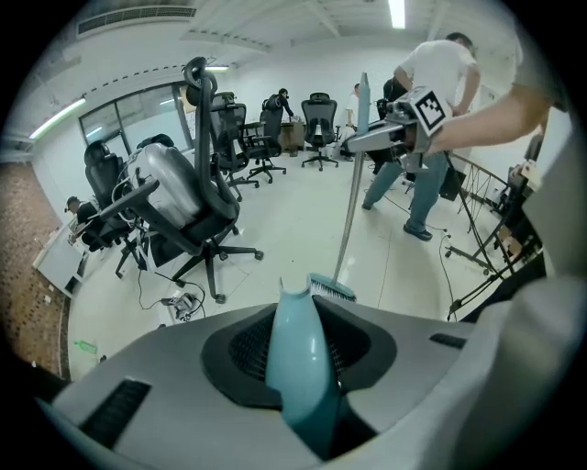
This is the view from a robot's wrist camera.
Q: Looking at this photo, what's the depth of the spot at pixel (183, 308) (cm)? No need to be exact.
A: Roughly 63cm from the viewpoint.
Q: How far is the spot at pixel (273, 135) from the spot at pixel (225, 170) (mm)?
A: I get 904mm.
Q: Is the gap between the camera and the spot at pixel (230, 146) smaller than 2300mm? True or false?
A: True
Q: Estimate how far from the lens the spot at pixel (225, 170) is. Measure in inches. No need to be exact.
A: Its depth is about 53in.
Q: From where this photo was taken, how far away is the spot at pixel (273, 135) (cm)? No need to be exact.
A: I'd estimate 171cm.
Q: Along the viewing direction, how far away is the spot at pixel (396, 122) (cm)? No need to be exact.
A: The camera is 17cm from the spot at pixel (396, 122).
